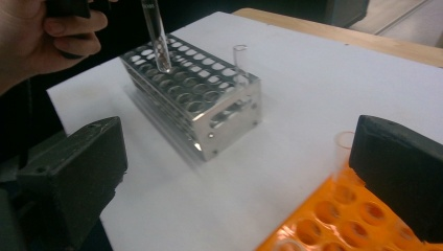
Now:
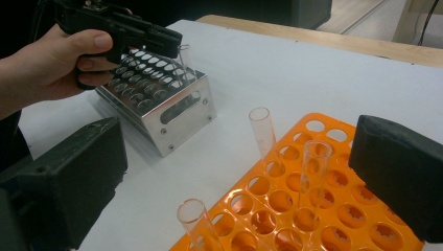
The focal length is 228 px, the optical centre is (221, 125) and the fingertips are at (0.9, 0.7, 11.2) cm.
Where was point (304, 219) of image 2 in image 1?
out of view
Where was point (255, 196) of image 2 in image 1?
[324, 224]
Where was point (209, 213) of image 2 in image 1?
[271, 237]
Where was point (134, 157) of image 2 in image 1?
[175, 159]
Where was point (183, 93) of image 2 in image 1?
[235, 97]
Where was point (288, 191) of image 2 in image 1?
[362, 223]
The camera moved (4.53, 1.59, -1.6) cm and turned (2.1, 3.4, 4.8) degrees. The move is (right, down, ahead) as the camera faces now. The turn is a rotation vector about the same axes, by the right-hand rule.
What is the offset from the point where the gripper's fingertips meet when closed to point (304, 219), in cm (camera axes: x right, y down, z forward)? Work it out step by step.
Match in image 1: out of view, so can't triangulate
Depth by eye: about 16.6 cm
Right of the camera = (x - centre x) * depth / focal length = (304 - 221) * 16.6 / 228 = 6.0 cm
Down from the camera = (y - centre y) * depth / focal length = (219 - 125) * 16.6 / 228 = 6.8 cm
From the fingertips = (right, down, depth) - fingertips = (6.0, 6.8, 16.6) - (0.9, 0.7, 11.2) = (5.1, 6.1, 5.4) cm
Would the fingertips close on that exact spot? no
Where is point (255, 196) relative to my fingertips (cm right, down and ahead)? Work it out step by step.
Match in image 1: (324, 224)
Lens distortion: small
Without the rotation = (324, 224) rotated by (-2.1, -3.4, -4.8) degrees = (318, 223)
Parallax in x = 318 - 255 = 63 px
Pixels from centre = 318 - 221 = 97 px
Depth = (focal length * move right - pixels from centre * move ahead) / parallax = (228 * 4.53 - 97 * (-1.6)) / 63 = (1032.84 - (-155.2)) / 63 = 1188.04 / 63 = 18.9 cm
Right of the camera = (x - centre x) * depth / focal length = (255 - 221) * 18.9 / 228 = 2.8 cm
Down from the camera = (y - centre y) * depth / focal length = (196 - 125) * 18.9 / 228 = 5.9 cm
From the fingertips = (right, down, depth) - fingertips = (2.8, 5.9, 18.9) - (0.9, 0.7, 11.2) = (1.9, 5.2, 7.7) cm
Would the fingertips close on that exact spot? no
